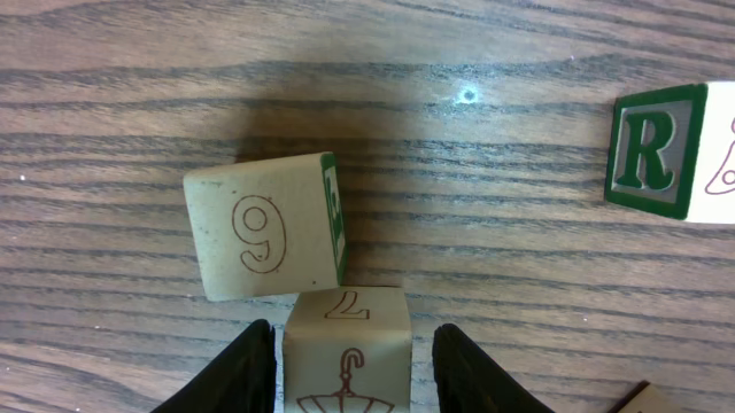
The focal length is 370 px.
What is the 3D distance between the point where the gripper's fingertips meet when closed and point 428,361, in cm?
3.7

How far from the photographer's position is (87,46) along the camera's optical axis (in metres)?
0.108

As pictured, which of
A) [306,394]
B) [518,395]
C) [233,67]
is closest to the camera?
[518,395]

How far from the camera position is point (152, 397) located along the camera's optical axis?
0.126 metres

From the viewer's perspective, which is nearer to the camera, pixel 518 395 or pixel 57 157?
pixel 518 395

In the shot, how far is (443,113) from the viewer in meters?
0.107

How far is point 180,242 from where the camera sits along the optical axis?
4.59 inches

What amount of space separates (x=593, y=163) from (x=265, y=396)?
108mm

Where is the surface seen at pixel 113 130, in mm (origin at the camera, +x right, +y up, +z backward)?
(-76, 23, -112)

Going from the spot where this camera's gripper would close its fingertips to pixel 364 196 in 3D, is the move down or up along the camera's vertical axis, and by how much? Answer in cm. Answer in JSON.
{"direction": "up", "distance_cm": 3.7}

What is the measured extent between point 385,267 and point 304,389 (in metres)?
0.043

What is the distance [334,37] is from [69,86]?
0.265 feet

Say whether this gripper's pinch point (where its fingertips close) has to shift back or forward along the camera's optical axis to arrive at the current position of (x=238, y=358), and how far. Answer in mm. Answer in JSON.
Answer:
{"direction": "back", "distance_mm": 23}

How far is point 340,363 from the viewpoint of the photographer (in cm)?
8.4

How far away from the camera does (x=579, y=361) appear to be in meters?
0.118

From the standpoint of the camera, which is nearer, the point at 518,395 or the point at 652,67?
the point at 518,395

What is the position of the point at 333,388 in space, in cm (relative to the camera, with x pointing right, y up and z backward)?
(-0.7, -4.2, -8.4)

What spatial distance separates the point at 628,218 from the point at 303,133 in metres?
0.100

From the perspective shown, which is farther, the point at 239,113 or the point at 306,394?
the point at 239,113

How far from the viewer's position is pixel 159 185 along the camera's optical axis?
0.374 feet

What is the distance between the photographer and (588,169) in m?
0.108

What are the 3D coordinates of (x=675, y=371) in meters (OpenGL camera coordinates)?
(0.099, -0.053, -0.117)

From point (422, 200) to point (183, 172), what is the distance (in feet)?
0.239

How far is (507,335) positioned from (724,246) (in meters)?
0.069

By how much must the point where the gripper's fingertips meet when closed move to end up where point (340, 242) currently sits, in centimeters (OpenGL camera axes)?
(-0.6, 2.5, -0.1)

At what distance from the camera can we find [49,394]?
0.127m

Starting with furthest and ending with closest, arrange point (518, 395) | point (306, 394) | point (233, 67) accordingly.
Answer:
point (233, 67) > point (306, 394) > point (518, 395)
